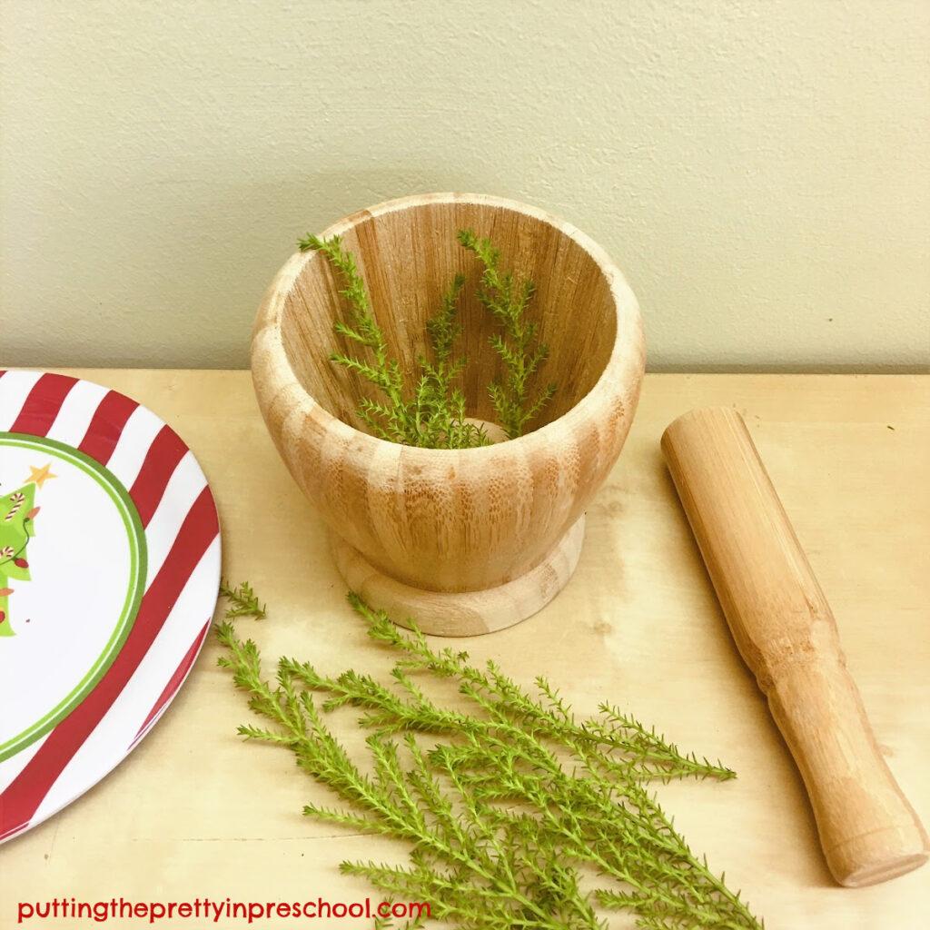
In this image, the depth of the green cypress sprig near (385, 372) is roughly 41.3 centimeters.
